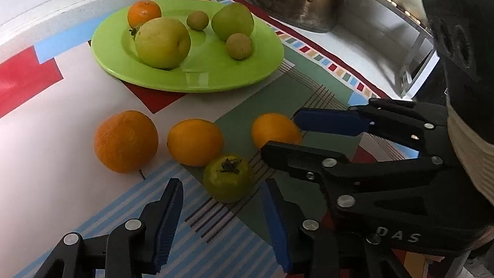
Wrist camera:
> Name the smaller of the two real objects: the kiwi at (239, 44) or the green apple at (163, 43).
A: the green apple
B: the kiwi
B
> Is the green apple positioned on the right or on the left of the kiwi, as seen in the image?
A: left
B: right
A
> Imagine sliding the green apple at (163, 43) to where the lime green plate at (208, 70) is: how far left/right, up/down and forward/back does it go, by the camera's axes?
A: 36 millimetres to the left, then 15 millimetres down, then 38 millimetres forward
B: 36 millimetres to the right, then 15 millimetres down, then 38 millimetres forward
B
